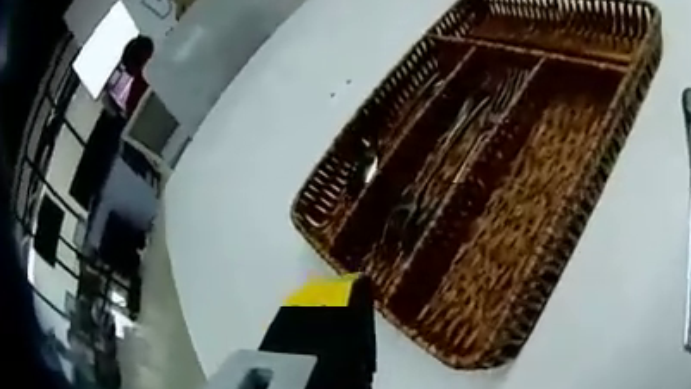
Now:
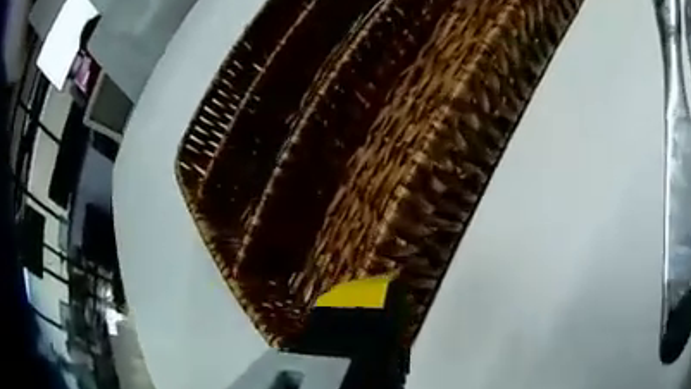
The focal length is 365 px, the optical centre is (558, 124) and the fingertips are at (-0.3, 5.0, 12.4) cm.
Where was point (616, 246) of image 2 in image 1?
[654, 292]
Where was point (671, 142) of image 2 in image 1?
out of view
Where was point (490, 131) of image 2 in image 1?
[581, 212]
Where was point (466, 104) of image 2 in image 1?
[573, 198]
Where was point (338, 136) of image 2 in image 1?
[464, 209]
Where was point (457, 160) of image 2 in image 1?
[565, 231]
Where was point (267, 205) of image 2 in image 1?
[417, 256]
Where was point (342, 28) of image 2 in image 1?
[447, 121]
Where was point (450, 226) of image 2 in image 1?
[555, 271]
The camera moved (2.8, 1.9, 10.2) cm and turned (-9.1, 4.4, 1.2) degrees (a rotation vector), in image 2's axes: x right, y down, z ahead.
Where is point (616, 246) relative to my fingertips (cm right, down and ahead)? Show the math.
Same point in image 1: (654, 292)
Lens distortion: too large to triangulate
Estimated depth ≈ 14.7 cm
Right of the camera ≈ 2.5 cm
Down from the camera ≈ 5.2 cm
From the fingertips = (right, down, depth) − fingertips = (2.5, 5.2, 14.7) − (-0.3, 5.0, 12.4) = (2.8, 0.2, 2.3) cm
Would closing now pinch that exact spot? no
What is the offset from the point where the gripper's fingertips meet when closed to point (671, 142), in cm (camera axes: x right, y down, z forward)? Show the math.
Same point in image 1: out of view, so can't triangulate
Estimated depth ≈ 16.5 cm
Right of the camera ≈ 5.3 cm
Down from the camera ≈ 0.8 cm
From the fingertips = (right, down, depth) − fingertips = (5.3, 0.8, 16.5) − (-0.3, 5.0, 12.4) = (5.6, -4.2, 4.1) cm
Would closing now pinch that exact spot? no
